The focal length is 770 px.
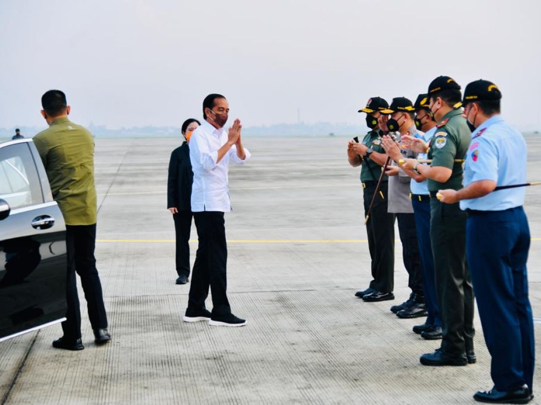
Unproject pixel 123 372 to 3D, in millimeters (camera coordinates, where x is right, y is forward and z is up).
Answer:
(-1011, 5315, -1173)

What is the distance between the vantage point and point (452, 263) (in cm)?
533

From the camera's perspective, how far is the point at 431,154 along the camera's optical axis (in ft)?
17.7

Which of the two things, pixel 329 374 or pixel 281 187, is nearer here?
pixel 329 374

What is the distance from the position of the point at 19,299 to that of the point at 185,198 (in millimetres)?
3920

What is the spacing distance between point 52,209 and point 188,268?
3319 mm

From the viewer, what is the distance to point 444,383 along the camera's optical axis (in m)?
4.99

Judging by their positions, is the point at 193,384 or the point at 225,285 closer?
the point at 193,384

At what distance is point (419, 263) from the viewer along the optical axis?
22.8 ft

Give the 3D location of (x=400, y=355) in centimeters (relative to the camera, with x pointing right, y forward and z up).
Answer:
(95, 564, -113)

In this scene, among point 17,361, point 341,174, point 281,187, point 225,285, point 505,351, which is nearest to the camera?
point 505,351

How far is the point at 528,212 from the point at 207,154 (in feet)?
30.8

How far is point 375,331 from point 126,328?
209 centimetres

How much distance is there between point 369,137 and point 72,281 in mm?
3259

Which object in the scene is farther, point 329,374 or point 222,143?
point 222,143

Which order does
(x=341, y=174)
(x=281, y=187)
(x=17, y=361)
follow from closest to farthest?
1. (x=17, y=361)
2. (x=281, y=187)
3. (x=341, y=174)

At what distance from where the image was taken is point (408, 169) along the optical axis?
222 inches

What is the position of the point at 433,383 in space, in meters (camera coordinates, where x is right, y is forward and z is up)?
(1.06, 4.98, -1.18)

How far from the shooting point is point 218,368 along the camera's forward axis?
538 centimetres

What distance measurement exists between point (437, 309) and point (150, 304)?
9.20ft

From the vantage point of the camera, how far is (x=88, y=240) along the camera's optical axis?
6.04 metres

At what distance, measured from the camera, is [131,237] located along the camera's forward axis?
11.8 m

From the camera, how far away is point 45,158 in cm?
580
